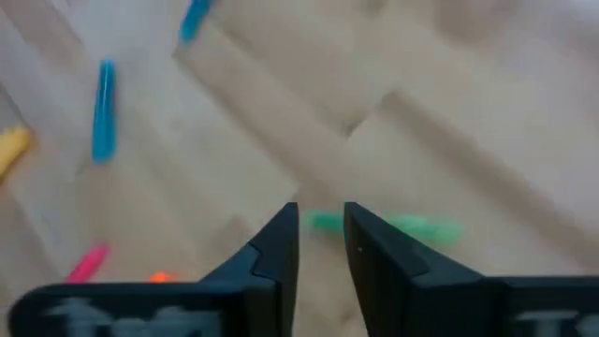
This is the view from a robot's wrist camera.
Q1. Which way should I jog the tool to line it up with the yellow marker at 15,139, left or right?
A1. The answer is left.

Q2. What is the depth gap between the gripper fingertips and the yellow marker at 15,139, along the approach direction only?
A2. Estimated 14.9 cm.

